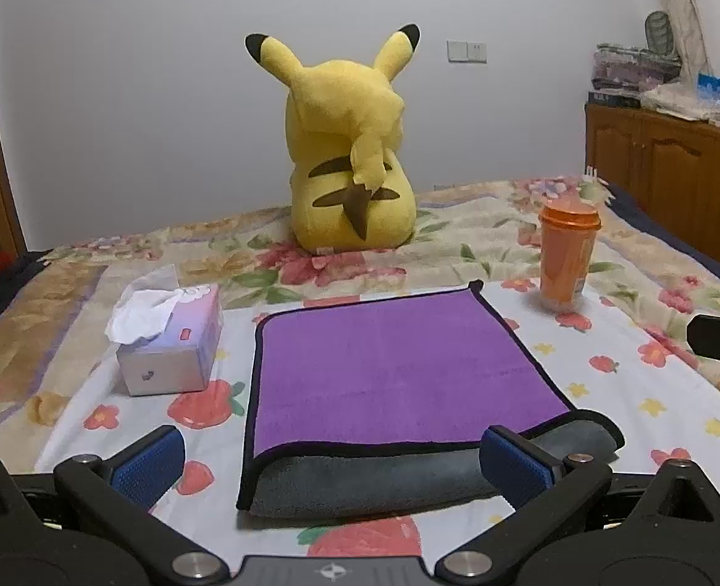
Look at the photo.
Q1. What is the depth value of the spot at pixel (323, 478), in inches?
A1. 11.5 in

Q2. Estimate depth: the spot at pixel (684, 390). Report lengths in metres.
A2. 0.386 m

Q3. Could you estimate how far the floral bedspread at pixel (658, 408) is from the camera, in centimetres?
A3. 37.2 cm

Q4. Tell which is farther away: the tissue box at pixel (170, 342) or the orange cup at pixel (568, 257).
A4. The orange cup

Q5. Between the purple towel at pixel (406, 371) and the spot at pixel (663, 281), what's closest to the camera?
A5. The purple towel at pixel (406, 371)

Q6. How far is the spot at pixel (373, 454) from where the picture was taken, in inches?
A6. 12.4 in

